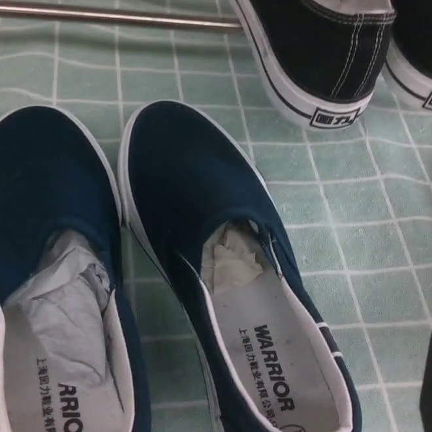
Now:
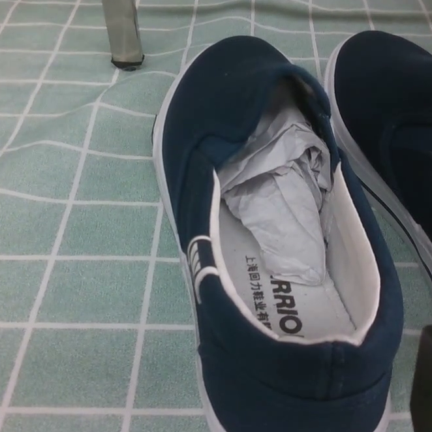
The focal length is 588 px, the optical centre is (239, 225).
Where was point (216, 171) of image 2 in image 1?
[1, 304]
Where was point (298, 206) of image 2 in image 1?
[83, 313]
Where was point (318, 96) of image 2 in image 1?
[93, 233]
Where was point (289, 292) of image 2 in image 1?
[74, 394]
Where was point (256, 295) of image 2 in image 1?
[45, 400]
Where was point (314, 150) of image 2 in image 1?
[96, 265]
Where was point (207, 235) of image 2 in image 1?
out of view
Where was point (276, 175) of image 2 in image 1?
[63, 286]
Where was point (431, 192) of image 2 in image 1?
[192, 301]
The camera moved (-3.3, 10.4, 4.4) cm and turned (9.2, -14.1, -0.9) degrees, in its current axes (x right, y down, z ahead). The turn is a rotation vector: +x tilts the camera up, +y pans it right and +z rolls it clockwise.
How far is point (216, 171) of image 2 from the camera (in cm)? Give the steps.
Same point in image 1: (1, 304)
Lens distortion: small
With the camera's turn undone = (1, 304) rotated by (-9.2, 14.1, 0.9) degrees = (150, 392)
Shift in y = 392 − 171 = 221 px
Pixels from centre = 392 − 225 = 167 px
Depth = (focal length × move down − pixels from centre × move ahead) ÷ shift = (588 × 10.4 − 167 × 4.4) ÷ 221 = (6115.2 − 734.8) ÷ 221 = 5380.4 ÷ 221 = 24.3 cm
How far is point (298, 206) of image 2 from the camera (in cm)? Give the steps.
Same point in image 1: (83, 313)
Lens distortion: small
With the camera's turn undone = (83, 313) rotated by (-9.2, 14.1, 0.9) degrees = (226, 407)
Shift in y = 407 − 206 = 201 px
Pixels from centre = 407 − 225 = 182 px
Depth = (focal length × move down − pixels from centre × move ahead) ÷ shift = (588 × 10.4 − 182 × 4.4) ÷ 201 = (6115.2 − 800.8) ÷ 201 = 5314.4 ÷ 201 = 26.4 cm
